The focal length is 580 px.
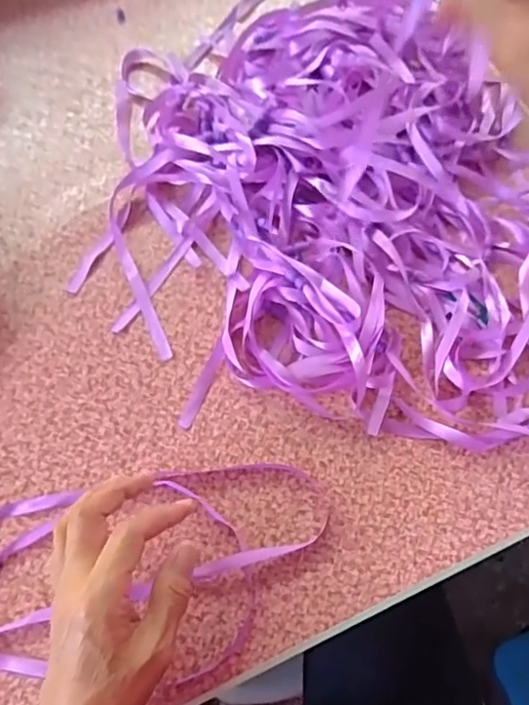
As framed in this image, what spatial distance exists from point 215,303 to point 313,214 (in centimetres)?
11.7

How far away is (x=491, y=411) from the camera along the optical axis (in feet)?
1.439

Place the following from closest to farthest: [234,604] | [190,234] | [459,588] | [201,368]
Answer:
1. [234,604]
2. [201,368]
3. [190,234]
4. [459,588]

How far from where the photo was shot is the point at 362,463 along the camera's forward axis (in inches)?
16.78

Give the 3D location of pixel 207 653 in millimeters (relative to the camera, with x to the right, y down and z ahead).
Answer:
(-38, 205, 369)

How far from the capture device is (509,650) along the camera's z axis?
63.9 centimetres

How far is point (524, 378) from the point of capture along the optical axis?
44.6cm

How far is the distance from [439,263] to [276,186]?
0.512ft

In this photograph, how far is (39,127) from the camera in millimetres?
598

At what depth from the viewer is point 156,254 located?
524 millimetres

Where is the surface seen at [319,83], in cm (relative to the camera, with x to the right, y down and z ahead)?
(5.3, -24.0, 56.0)

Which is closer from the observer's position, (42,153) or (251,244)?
(251,244)

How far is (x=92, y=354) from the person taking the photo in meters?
0.484

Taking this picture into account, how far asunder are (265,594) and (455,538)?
142 millimetres

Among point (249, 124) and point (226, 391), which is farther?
point (249, 124)

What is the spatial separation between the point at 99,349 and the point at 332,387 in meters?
0.193

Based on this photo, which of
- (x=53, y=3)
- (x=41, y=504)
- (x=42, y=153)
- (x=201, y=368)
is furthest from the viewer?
(x=53, y=3)

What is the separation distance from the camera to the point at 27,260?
0.530 m

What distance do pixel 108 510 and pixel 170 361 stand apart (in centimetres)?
15.2

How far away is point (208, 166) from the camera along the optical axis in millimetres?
540

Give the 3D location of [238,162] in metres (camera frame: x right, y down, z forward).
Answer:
(-0.020, -0.160, 0.530)

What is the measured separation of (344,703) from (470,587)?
642mm
